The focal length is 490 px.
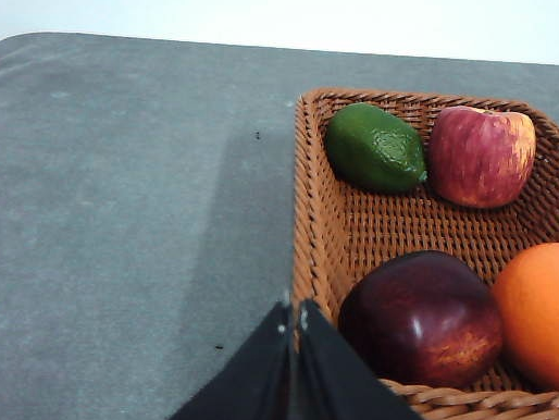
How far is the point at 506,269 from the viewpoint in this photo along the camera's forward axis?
0.776 ft

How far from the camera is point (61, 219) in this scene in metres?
0.346

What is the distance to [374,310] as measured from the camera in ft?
0.672

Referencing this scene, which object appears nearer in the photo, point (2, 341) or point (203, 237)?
point (2, 341)

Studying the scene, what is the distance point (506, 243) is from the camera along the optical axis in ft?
1.081

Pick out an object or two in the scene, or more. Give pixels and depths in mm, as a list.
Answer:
- dark red plum (423,317): 195 mm
- red apple (481,153): 319 mm

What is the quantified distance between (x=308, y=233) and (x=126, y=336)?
11.2cm

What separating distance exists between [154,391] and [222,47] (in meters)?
0.555

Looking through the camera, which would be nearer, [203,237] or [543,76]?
[203,237]

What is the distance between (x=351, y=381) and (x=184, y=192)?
310mm

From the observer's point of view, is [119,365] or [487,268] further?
[487,268]

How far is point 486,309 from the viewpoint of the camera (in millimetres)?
204

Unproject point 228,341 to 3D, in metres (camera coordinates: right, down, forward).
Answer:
(-0.027, 0.069, 0.265)

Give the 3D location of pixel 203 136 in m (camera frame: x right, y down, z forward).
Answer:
(-0.070, -0.068, 0.461)

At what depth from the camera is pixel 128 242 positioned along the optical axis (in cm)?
32.9

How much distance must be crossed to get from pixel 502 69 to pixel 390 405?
70.7cm

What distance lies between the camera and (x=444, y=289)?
0.665ft

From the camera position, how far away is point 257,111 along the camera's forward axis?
0.514 metres
